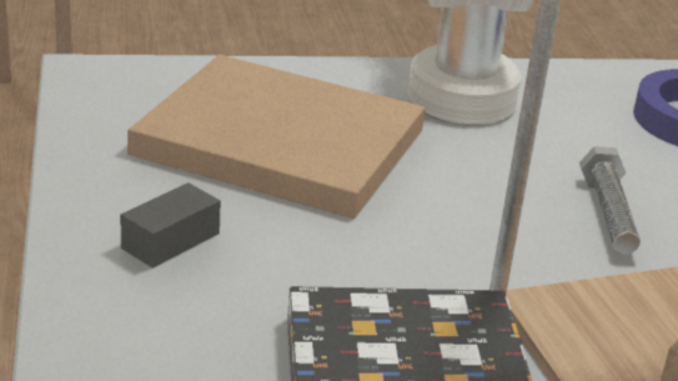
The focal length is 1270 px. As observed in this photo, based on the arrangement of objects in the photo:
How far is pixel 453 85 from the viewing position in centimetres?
104.8

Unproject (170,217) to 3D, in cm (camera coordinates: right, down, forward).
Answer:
(-11.3, 1.9, 85.7)

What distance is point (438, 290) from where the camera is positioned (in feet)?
2.667

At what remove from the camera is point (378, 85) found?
1.115 metres

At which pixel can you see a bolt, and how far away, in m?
(611,196), 0.937 m

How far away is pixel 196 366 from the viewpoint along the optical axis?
77.1 centimetres

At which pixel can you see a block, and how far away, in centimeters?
(170, 224), 85.0 centimeters

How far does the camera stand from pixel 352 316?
782 mm

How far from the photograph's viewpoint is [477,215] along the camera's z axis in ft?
3.097

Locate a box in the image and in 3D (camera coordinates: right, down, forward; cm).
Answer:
(279, 134), at (-4.6, -4.3, 97.8)

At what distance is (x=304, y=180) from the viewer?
3.040ft

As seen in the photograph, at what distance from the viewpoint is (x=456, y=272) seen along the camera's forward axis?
2.879 feet

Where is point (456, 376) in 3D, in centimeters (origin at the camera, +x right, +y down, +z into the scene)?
(6.9, 10.9, 74.0)
